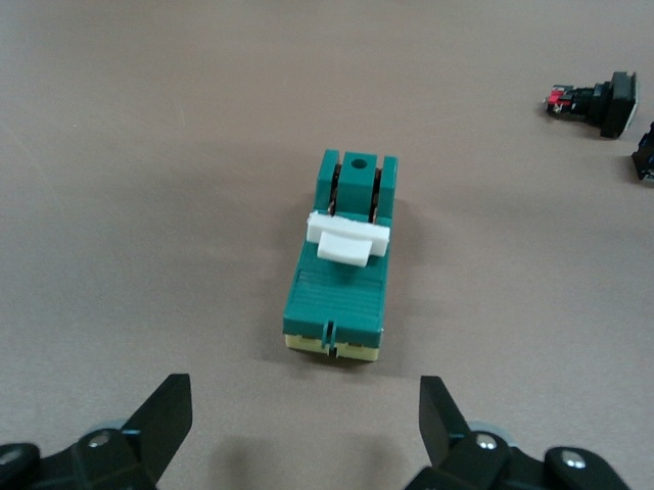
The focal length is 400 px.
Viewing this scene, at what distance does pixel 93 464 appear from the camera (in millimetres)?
97

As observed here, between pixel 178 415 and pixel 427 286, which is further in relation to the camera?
pixel 427 286

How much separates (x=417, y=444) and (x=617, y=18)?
1.938 feet

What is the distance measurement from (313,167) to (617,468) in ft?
0.768

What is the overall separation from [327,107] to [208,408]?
0.859 feet

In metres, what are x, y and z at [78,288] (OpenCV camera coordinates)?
(-0.137, 0.021, 0.214)

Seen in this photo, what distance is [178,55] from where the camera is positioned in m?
0.407

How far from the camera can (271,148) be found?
30.2 centimetres

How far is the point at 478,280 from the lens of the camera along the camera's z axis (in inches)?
8.75

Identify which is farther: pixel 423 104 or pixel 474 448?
pixel 423 104

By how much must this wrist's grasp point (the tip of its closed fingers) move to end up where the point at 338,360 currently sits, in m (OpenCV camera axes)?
(0.014, -0.009, 0.025)

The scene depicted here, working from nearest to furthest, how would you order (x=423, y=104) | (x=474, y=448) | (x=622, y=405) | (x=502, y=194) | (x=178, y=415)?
(x=474, y=448) → (x=178, y=415) → (x=622, y=405) → (x=502, y=194) → (x=423, y=104)

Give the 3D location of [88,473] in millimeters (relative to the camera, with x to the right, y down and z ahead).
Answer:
(-57, 53, 93)

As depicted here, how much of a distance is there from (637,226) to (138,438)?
297 millimetres

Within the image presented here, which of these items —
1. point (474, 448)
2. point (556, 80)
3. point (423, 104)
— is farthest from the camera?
point (556, 80)

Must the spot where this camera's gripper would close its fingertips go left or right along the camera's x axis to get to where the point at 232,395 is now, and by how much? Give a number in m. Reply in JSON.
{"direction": "left", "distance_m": 0.034}

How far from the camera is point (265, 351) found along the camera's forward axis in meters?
0.191

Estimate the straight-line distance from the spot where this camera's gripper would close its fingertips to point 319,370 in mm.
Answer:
23

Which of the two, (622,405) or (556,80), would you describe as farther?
(556,80)

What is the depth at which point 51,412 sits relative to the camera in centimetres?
17.1

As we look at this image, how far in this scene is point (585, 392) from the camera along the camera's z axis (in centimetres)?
18.1

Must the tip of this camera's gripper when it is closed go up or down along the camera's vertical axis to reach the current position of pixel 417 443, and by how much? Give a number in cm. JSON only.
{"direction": "down", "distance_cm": 1.9}

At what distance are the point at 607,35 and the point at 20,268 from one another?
1.997ft

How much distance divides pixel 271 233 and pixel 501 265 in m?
0.138

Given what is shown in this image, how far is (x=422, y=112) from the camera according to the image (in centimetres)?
34.0

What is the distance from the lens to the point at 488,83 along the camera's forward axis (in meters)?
0.378

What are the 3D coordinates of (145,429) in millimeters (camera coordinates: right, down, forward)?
(-54, 53, 115)
